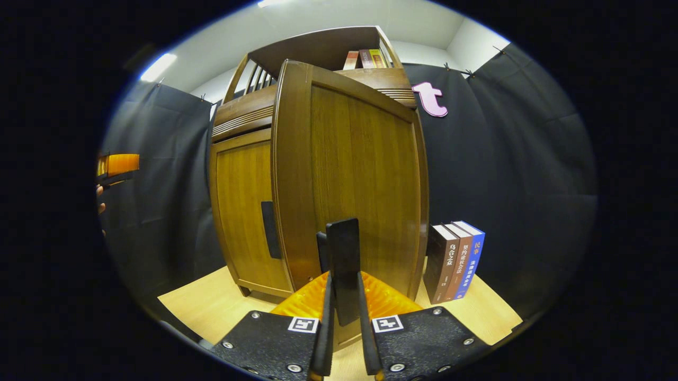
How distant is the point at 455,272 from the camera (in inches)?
14.48

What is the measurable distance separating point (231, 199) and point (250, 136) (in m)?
0.197

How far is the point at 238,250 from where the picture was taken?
41.0 centimetres

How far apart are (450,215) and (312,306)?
92.6cm

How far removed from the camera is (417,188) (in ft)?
1.016

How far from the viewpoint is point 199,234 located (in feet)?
2.706

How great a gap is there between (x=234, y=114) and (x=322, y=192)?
434mm

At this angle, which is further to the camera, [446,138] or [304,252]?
[446,138]

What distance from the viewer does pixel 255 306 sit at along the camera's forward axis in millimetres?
427

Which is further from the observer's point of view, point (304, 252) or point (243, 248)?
point (243, 248)

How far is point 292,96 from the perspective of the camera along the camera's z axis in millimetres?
137

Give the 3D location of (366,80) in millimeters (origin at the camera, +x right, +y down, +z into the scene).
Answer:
(59, -303, 311)

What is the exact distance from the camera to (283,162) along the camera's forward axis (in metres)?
0.137

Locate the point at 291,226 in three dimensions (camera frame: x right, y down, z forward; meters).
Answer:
(-0.044, 0.033, 0.142)

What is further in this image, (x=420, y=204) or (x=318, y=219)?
(x=420, y=204)

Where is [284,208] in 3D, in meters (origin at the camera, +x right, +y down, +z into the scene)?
(-0.049, 0.014, 0.138)

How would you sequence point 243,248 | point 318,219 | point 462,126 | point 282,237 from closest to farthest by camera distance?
point 282,237 → point 318,219 → point 243,248 → point 462,126

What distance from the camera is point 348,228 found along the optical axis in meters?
0.137

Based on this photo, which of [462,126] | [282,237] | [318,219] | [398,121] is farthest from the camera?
[462,126]

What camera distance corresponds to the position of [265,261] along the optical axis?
1.311 ft

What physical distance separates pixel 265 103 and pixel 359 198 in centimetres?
37.8

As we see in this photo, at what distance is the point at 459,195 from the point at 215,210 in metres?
1.075

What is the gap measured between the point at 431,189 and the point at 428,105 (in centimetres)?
56.3
